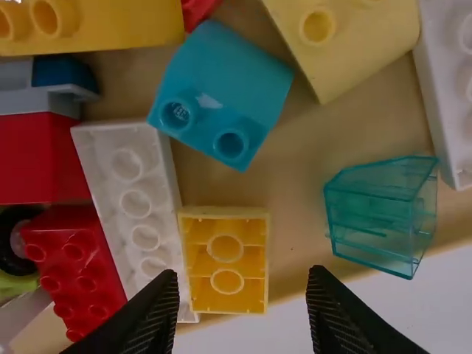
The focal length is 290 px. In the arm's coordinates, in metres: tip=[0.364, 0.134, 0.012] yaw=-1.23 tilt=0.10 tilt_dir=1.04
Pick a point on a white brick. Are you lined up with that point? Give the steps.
White brick: pixel (136, 200)
Going straight down, the gripper lands at: (246, 252)
Gap right in the image ~ -0.042 m
Gap up in the image ~ 0.019 m
Image right, in the arm's axes = (cos(yaw), sin(yaw)) = (cos(-1.23), sin(-1.23)) = (0.334, -0.942)
Image up, in the arm's axes = (-sin(yaw), cos(yaw)) = (0.942, 0.334)
Move = gap right * image right + gap up * image up = -0.042 * (0.334, -0.942) + 0.019 * (0.942, 0.334) = (0.004, 0.046) m
Goal = tip + move = (0.364, 0.134) + (0.004, 0.046) = (0.368, 0.180) m
Length of the move = sqrt(0.004**2 + 0.046**2) = 0.046 m
Lined up (within 0.02 m)? 0.046 >= 0.02, so no
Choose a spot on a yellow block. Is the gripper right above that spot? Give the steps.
Yellow block: pixel (225, 261)
Going straight down, the gripper lands at: (246, 252)
Gap right in the image ~ -0.009 m
Gap up in the image ~ -0.004 m
Image right, in the arm's axes = (cos(yaw), sin(yaw)) = (cos(-1.23), sin(-1.23)) = (0.334, -0.942)
Image up, in the arm's axes = (-sin(yaw), cos(yaw)) = (0.942, 0.334)
Move = gap right * image right + gap up * image up = -0.009 * (0.334, -0.942) + (-0.004) * (0.942, 0.334) = (-0.007, 0.007) m
Goal = tip + move = (0.364, 0.134) + (-0.007, 0.007) = (0.357, 0.141) m
Length of the move = sqrt((-0.007)**2 + 0.007**2) = 0.010 m
Lined up (within 0.02 m)? 0.010 < 0.02, so yes
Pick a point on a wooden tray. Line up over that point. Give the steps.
Wooden tray: pixel (294, 214)
Going straight down, the gripper lands at: (246, 252)
Gap right in the image ~ 0.020 m
Gap up in the image ~ 0.008 m
Image right, in the arm's axes = (cos(yaw), sin(yaw)) = (cos(-1.23), sin(-1.23)) = (0.334, -0.942)
Image up, in the arm's axes = (-sin(yaw), cos(yaw)) = (0.942, 0.334)
Move = gap right * image right + gap up * image up = 0.020 * (0.334, -0.942) + 0.008 * (0.942, 0.334) = (0.014, -0.016) m
Goal = tip + move = (0.364, 0.134) + (0.014, -0.016) = (0.378, 0.118) m
Length of the move = sqrt(0.014**2 + (-0.016)**2) = 0.021 m
Lined up already (within 0.02 m)? 0.021 >= 0.02, so no
